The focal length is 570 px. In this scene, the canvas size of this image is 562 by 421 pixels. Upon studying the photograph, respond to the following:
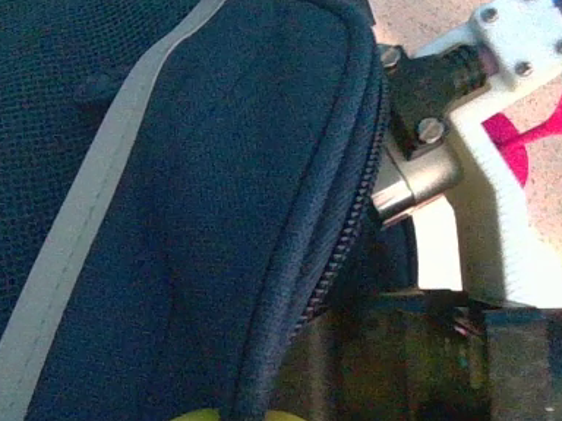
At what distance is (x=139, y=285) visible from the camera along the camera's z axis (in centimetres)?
11.5

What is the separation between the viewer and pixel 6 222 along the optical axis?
139 mm

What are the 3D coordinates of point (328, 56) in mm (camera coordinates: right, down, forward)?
(9, -29, 112)

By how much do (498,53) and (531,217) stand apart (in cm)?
33.8

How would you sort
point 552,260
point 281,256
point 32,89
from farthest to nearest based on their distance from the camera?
point 552,260 → point 32,89 → point 281,256

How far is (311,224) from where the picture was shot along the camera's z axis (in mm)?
92

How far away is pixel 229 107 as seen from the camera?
0.383 feet

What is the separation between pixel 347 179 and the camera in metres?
0.10

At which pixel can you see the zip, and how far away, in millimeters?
(328,269), 95 millimeters

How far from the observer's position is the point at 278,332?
85 millimetres

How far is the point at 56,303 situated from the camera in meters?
0.12

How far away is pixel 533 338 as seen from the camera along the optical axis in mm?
102

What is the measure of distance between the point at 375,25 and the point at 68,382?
361 millimetres

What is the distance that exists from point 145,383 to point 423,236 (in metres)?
0.30

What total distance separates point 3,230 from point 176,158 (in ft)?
0.18

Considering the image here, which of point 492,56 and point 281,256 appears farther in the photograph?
point 492,56

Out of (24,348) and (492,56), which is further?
(492,56)

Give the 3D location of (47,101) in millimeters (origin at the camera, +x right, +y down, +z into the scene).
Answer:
(-66, -31, 158)
